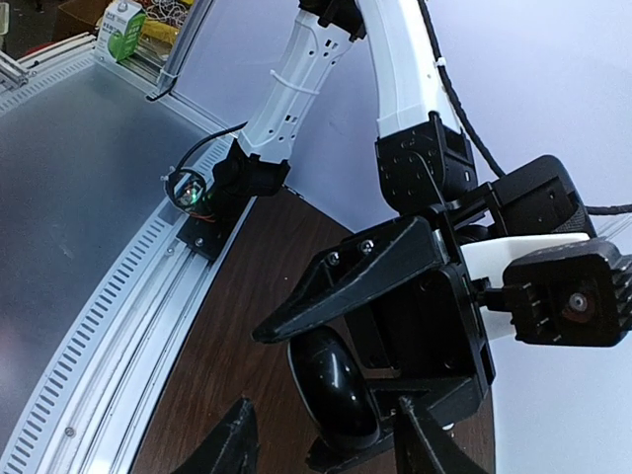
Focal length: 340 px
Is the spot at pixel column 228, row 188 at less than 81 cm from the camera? yes
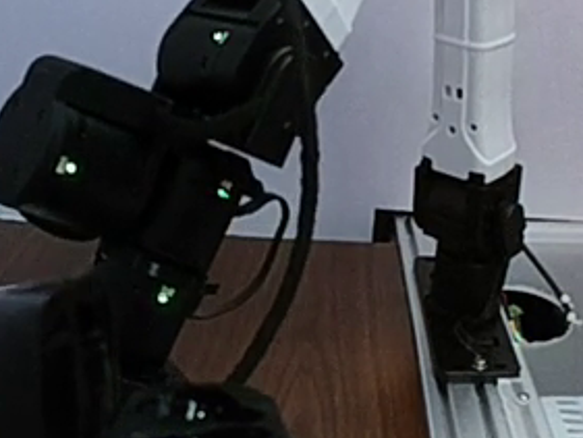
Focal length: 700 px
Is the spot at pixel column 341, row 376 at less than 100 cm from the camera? yes
